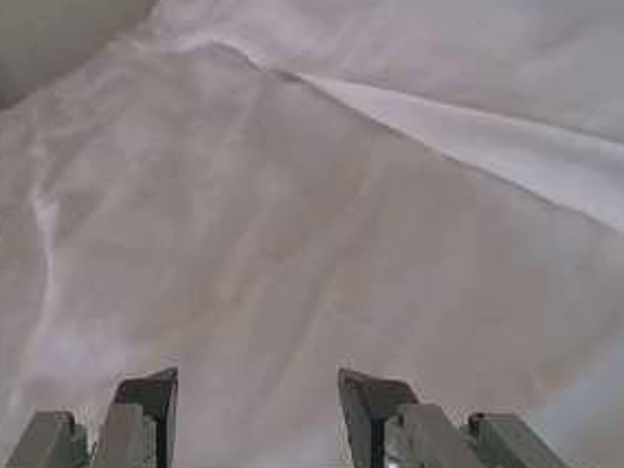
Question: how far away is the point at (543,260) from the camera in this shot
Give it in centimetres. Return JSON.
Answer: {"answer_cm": 32.1}

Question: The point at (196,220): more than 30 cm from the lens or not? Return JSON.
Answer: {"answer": true}

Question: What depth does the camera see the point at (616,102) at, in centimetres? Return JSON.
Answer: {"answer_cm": 32.4}

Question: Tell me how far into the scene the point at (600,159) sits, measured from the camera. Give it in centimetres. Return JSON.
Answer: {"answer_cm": 31.3}

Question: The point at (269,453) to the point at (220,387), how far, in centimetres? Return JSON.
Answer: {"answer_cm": 5.3}

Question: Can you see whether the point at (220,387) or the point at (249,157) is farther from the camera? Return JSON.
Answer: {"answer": "point at (249,157)"}

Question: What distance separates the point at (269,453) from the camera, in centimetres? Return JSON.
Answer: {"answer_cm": 31.2}

